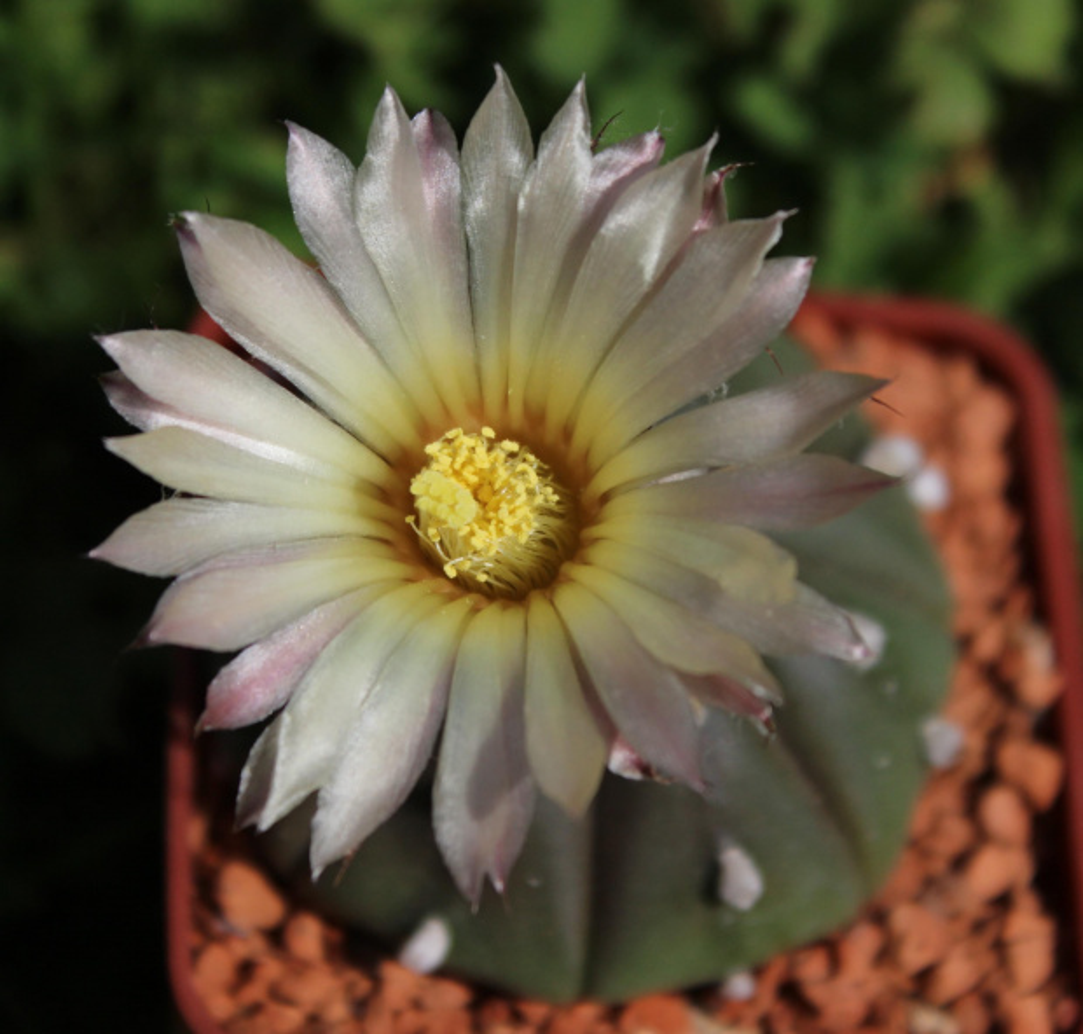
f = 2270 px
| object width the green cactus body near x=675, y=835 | 5.0 centimetres |
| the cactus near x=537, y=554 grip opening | 6.9 centimetres |
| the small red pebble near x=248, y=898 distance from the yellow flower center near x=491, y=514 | 5.4 centimetres |
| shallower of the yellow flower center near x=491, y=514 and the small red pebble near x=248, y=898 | the yellow flower center |
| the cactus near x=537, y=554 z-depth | 17.7 centimetres |
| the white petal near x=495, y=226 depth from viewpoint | 16.6 centimetres |
